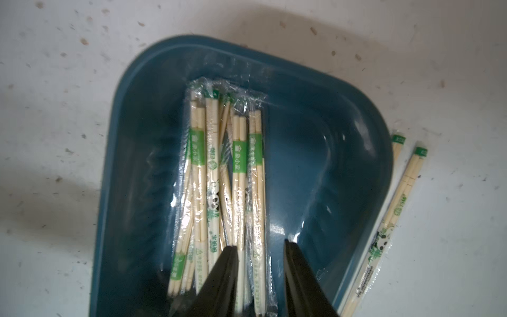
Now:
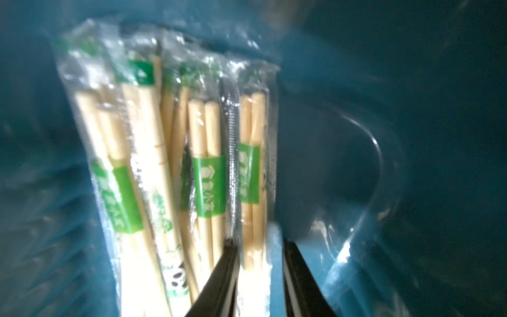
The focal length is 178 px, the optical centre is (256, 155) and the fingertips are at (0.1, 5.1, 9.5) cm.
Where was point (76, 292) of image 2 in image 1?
[156, 214]
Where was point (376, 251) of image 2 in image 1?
[327, 189]
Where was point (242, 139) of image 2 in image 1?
[252, 131]
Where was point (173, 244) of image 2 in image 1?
[215, 177]
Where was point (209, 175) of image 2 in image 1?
[238, 150]
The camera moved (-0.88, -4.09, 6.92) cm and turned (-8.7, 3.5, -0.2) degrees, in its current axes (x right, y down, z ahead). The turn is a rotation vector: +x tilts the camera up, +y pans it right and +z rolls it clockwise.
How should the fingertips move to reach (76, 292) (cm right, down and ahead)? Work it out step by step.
Same point in image 1: (156, 214)
Lens distortion: small
Without the rotation = (156, 214) rotated by (8.7, -3.5, 0.2) degrees = (145, 186)
Disparity in y = 186 - 292 = -106 px
Pixels from centre = 186 - 155 = 31 px
Depth = (focal length * move down - pixels from centre * move ahead) / disparity = (178 * (-4.09) - 31 * 6.92) / (-106) = (-728.02 - 214.52) / (-106) = -942.54 / (-106) = 8.9 cm
Right of the camera ≈ -9.0 cm
Down from the camera ≈ 6.4 cm
From the fingertips = (right, down, depth) - fingertips = (-9.0, 6.4, 8.9) - (0.1, 5.1, 9.5) = (-9.1, 1.3, -0.6) cm
Between the fingers? no
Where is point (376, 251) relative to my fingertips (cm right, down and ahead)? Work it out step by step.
Same point in image 1: (327, 189)
Lens distortion: small
Without the rotation = (327, 189) rotated by (8.7, -3.5, 0.2) degrees = (314, 161)
Disparity in y = 161 - 251 = -90 px
Pixels from centre = 161 - 155 = 6 px
Depth = (focal length * move down - pixels from centre * move ahead) / disparity = (178 * (-4.09) - 6 * 6.92) / (-90) = (-728.02 - 41.52) / (-90) = -769.54 / (-90) = 8.6 cm
Right of the camera ≈ 5.8 cm
Down from the camera ≈ 4.3 cm
From the fingertips = (right, down, depth) - fingertips = (5.8, 4.3, 8.6) - (0.1, 5.1, 9.5) = (5.7, -0.8, -0.9) cm
Between the fingers? no
